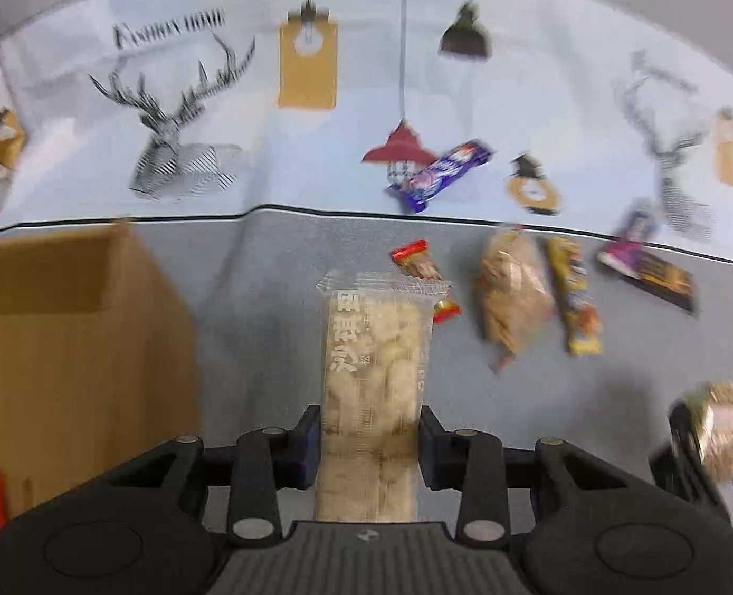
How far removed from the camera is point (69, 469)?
0.194 metres

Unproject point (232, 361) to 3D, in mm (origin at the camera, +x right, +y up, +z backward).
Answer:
(-96, -45, -268)

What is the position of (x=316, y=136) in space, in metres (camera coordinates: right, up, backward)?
(-0.048, 0.156, -0.356)

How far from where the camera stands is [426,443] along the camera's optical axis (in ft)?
0.364

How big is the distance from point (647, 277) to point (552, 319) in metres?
0.130

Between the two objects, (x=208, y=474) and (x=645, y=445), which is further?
(x=645, y=445)

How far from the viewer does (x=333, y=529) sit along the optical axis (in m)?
0.058

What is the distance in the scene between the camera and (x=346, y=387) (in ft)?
0.442

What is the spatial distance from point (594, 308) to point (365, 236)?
0.671 ft

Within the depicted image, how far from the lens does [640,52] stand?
32.6 centimetres

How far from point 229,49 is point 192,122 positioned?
89 millimetres

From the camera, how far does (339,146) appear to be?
1.163 feet

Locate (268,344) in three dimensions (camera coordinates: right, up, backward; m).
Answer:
(-0.070, -0.033, -0.275)

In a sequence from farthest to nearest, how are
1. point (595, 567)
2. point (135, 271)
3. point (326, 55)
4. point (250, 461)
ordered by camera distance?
point (326, 55) > point (135, 271) > point (250, 461) > point (595, 567)

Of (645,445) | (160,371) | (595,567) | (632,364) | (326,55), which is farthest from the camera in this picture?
(326,55)

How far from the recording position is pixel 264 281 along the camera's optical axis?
11.59 inches

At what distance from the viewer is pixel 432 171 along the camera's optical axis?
329 mm

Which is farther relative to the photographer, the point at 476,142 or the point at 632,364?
the point at 476,142

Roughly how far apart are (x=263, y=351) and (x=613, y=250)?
0.331m

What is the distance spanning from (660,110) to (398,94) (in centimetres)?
34.9

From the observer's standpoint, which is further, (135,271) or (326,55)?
(326,55)

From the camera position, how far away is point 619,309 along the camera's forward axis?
0.318 meters

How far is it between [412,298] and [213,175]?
0.270 m
